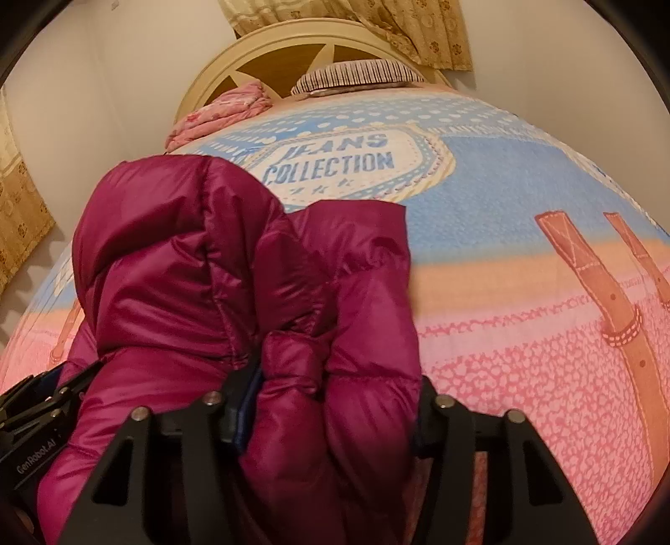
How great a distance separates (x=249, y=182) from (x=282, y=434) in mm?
96

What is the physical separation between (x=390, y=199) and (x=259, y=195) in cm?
14.5

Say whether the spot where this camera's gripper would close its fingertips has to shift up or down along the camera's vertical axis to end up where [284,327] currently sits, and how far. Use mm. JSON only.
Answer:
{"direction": "up", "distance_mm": 20}

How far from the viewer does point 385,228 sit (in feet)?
0.418

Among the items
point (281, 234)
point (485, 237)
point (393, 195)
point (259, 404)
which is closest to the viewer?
point (259, 404)

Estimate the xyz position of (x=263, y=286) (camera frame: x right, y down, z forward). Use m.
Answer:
(-0.025, 0.001, 0.098)

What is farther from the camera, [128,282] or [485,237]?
[485,237]

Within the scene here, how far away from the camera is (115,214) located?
0.282 feet

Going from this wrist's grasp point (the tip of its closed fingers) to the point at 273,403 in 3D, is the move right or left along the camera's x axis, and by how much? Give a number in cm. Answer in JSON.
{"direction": "left", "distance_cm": 1.9}

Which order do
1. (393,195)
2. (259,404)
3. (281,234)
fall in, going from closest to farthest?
(259,404) < (281,234) < (393,195)

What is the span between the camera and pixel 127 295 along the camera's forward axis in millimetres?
85

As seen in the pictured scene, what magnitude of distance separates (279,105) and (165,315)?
1392 millimetres

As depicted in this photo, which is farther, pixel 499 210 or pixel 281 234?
pixel 499 210

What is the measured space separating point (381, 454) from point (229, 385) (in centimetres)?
5.6

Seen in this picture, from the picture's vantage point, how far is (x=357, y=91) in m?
0.924

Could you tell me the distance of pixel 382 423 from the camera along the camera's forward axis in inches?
2.98

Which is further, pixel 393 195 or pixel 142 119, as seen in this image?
pixel 142 119

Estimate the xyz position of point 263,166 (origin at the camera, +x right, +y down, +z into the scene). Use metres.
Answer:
(-0.095, -0.175, 0.340)

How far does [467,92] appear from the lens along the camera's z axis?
1091 mm

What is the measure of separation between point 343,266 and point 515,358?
0.323 feet

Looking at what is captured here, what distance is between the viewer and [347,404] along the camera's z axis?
81mm

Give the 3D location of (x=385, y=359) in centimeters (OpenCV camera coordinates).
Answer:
(2.2, 2.8, 9.2)

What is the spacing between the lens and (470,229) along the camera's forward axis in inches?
6.53

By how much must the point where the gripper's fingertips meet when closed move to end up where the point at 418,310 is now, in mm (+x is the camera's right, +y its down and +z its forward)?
(47, -23, 1)

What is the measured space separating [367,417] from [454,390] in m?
0.046

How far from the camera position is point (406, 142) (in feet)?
0.998

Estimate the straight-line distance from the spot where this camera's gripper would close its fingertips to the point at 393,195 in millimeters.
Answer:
157
